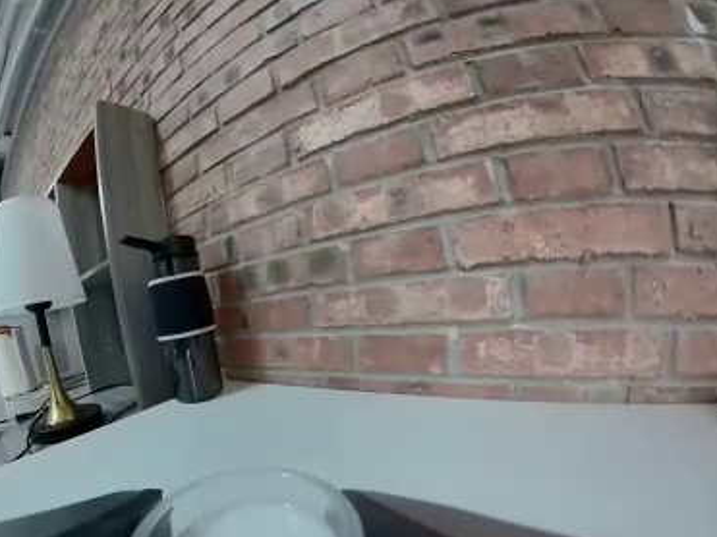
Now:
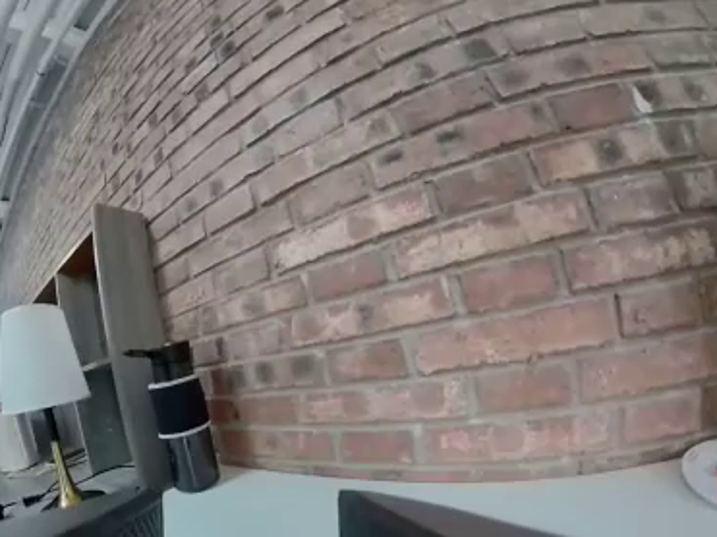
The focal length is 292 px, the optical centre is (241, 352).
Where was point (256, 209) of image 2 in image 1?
[275, 93]
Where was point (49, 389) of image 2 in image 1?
[39, 282]
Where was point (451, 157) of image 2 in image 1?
[494, 40]
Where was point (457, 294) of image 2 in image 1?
[502, 179]
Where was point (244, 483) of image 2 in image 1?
[250, 399]
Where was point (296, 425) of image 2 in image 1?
[312, 331]
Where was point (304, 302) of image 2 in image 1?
[327, 187]
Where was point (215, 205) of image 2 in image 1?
[229, 94]
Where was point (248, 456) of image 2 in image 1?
[256, 369]
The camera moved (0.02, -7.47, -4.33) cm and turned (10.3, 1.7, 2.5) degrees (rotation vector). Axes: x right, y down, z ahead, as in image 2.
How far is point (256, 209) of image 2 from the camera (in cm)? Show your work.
Match in image 1: (275, 93)
Lens distortion: too large to triangulate
Depth by eye ~ 43.7 cm
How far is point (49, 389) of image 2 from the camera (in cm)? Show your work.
Match in image 1: (39, 282)
Lens distortion: too large to triangulate
Depth by eye ~ 39.9 cm
